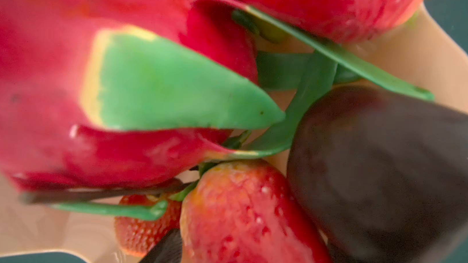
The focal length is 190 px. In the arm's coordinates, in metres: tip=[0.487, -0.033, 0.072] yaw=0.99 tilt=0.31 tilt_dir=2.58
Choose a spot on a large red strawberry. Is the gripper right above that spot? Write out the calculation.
Large red strawberry: at (249, 219)
Going straight down, the gripper lands at: (253, 245)
Offset right in the picture ≈ 0.000 m
Offset up in the picture ≈ 0.022 m
Picture right, in the arm's axes = (cos(yaw), sin(yaw)) = (cos(0.99), sin(0.99)) = (0.549, 0.836)
Picture up, in the arm's axes = (-sin(yaw), cos(yaw)) = (-0.836, 0.549)
Move = offset right · picture right + offset up · picture up = 0.000 · (0.549, 0.836) + 0.022 · (-0.836, 0.549) = (-0.018, 0.012) m
New position = tip + move = (0.487, -0.033) + (-0.018, 0.012) = (0.469, -0.021) m
Length of the move = √((-0.018)² + 0.012²) = 0.022 m
Lined up (within 0.02 m)? 0.022 ≥ 0.02, so no
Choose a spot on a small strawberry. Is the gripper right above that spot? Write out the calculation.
Small strawberry: at (139, 234)
Going straight down, the gripper lands at: (253, 245)
Offset right in the picture ≈ -0.055 m
Offset up in the picture ≈ 0.006 m
Picture right, in the arm's axes = (cos(yaw), sin(yaw)) = (cos(0.99), sin(0.99)) = (0.549, 0.836)
Picture up, in the arm's axes = (-sin(yaw), cos(yaw)) = (-0.836, 0.549)
Move = offset right · picture right + offset up · picture up = -0.055 · (0.549, 0.836) + 0.006 · (-0.836, 0.549) = (-0.035, -0.043) m
New position = tip + move = (0.487, -0.033) + (-0.035, -0.043) = (0.452, -0.076) m
Length of the move = √((-0.035)² + (-0.043)²) = 0.055 m
Lined up (within 0.02 m)? 0.055 ≥ 0.02, so no
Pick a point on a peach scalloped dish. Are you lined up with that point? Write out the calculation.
Peach scalloped dish: at (414, 63)
Going straight down, the gripper lands at: (253, 245)
Offset right in the picture ≈ 0.074 m
Offset up in the picture ≈ 0.080 m
Picture right, in the arm's axes = (cos(yaw), sin(yaw)) = (cos(0.99), sin(0.99)) = (0.549, 0.836)
Picture up, in the arm's axes = (-sin(yaw), cos(yaw)) = (-0.836, 0.549)
Move = offset right · picture right + offset up · picture up = 0.074 · (0.549, 0.836) + 0.080 · (-0.836, 0.549) = (-0.026, 0.106) m
New position = tip + move = (0.487, -0.033) + (-0.026, 0.106) = (0.461, 0.073) m
Length of the move = √((-0.026)² + 0.106²) = 0.109 m
Lined up (within 0.02 m)? 0.109 ≥ 0.02, so no
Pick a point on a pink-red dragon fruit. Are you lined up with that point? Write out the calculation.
Pink-red dragon fruit: at (100, 84)
Going straight down, the gripper lands at: (253, 245)
Offset right in the picture ≈ -0.038 m
Offset up in the picture ≈ 0.069 m
Picture right, in the arm's axes = (cos(yaw), sin(yaw)) = (cos(0.99), sin(0.99)) = (0.549, 0.836)
Picture up, in the arm's axes = (-sin(yaw), cos(yaw)) = (-0.836, 0.549)
Move = offset right · picture right + offset up · picture up = -0.038 · (0.549, 0.836) + 0.069 · (-0.836, 0.549) = (-0.079, 0.006) m
New position = tip + move = (0.487, -0.033) + (-0.079, 0.006) = (0.408, -0.027) m
Length of the move = √((-0.079)² + 0.006²) = 0.079 m
Lined up (within 0.02 m)? 0.079 ≥ 0.02, so no
